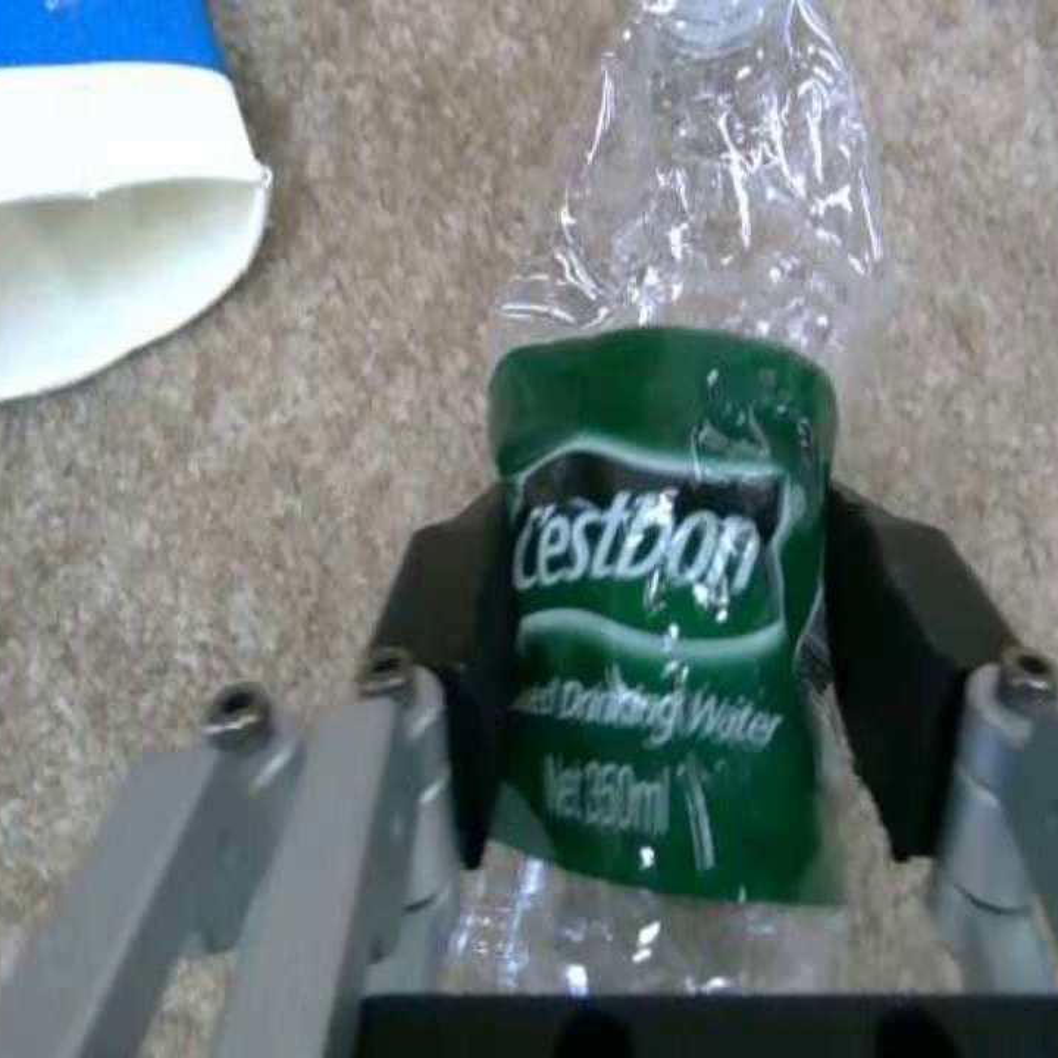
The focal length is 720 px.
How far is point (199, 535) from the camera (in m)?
0.146
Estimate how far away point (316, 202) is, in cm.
15.7
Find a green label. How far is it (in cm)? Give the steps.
Pixel: (661, 450)
Opposite edges: (521, 616), (820, 614)
Size in pixels = √((820 - 521)² + (616 - 614)²) = 299 px
Real size ≈ 4.5 cm
Depth = focal length × real size / size in pixels = 720 × 4.5 / 299 = 10.8 cm
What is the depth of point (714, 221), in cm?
12.7
